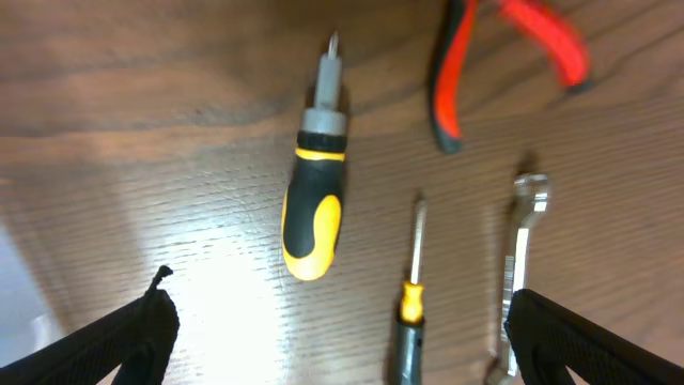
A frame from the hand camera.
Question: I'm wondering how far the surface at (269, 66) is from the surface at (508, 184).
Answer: About 15.0cm, straight-line.

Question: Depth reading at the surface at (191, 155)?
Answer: About 17.8cm.

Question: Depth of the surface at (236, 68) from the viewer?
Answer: Estimated at 17.0cm.

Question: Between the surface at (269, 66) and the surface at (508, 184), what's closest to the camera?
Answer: The surface at (269, 66), it seems.

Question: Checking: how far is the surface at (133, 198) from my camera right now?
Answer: The camera is 18.0cm from the surface at (133, 198).

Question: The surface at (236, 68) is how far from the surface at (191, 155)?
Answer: The distance is about 5.0cm.

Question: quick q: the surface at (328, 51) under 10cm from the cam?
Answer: No.

